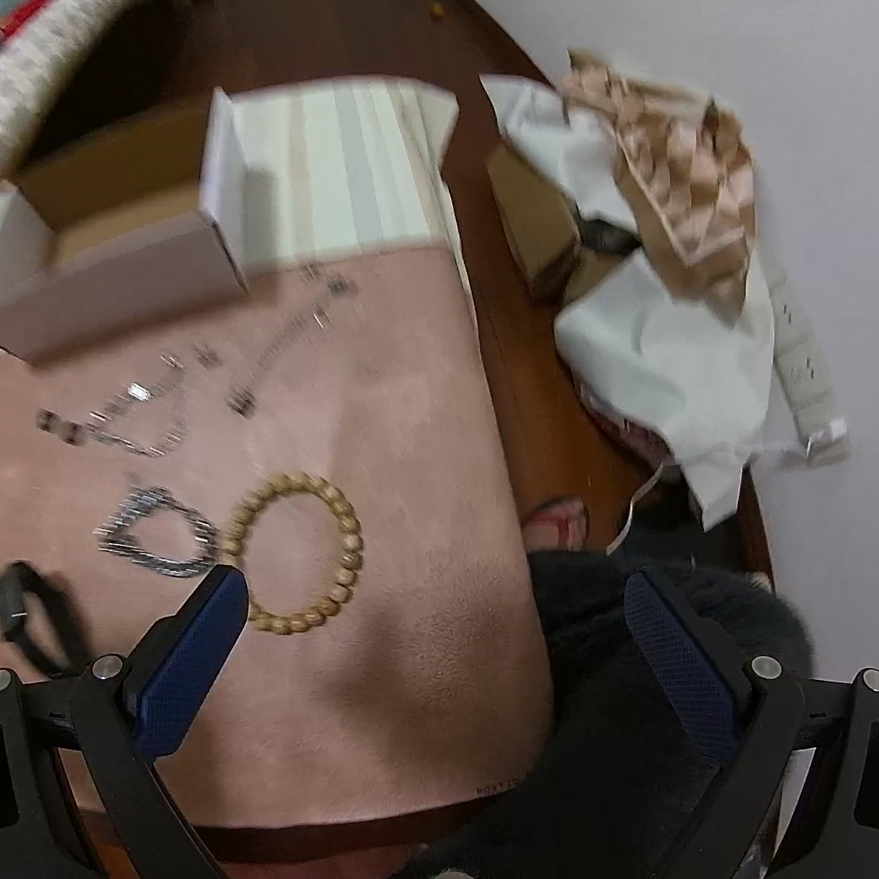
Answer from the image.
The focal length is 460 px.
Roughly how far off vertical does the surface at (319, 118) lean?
Around 90 degrees.
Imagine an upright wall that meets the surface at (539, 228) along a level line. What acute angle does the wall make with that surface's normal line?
Around 72 degrees.
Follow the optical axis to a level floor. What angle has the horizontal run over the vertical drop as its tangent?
Around 15 degrees.
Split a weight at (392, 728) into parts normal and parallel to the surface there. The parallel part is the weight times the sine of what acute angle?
Around 0 degrees.
